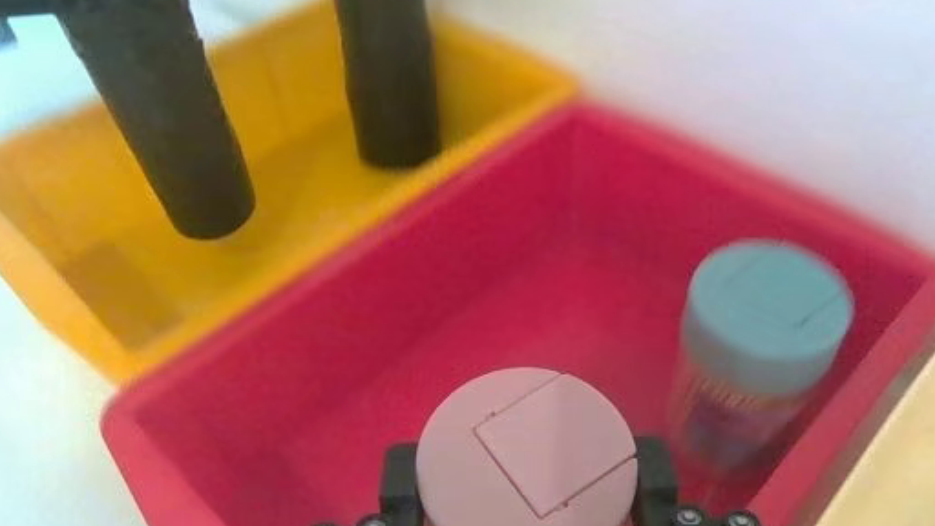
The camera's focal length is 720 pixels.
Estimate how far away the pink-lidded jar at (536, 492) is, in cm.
15.8
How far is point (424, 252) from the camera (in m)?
0.291
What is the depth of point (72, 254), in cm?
36.0
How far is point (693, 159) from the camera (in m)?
0.300
